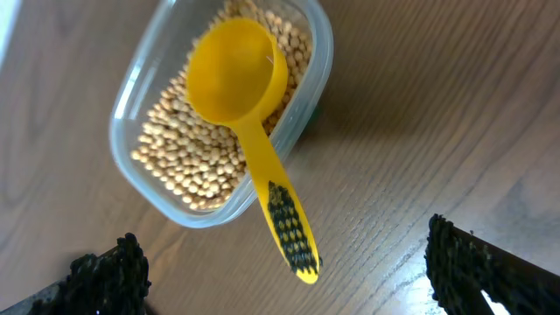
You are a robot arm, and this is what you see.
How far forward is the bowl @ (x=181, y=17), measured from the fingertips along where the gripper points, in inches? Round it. Approx. 5 inches.
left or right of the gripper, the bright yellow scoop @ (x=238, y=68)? Left.
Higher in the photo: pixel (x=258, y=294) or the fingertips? The fingertips are higher in the photo.
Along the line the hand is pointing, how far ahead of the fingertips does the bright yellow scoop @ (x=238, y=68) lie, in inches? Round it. Approx. 5 inches.
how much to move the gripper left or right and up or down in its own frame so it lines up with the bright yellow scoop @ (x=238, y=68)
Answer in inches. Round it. Left by 1 inch; up by 2 inches.
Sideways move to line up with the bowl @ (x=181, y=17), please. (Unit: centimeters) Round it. Left by 6 centimeters.
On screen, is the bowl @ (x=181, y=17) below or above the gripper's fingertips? In the 2D image, the bowl @ (x=181, y=17) is above the gripper's fingertips.
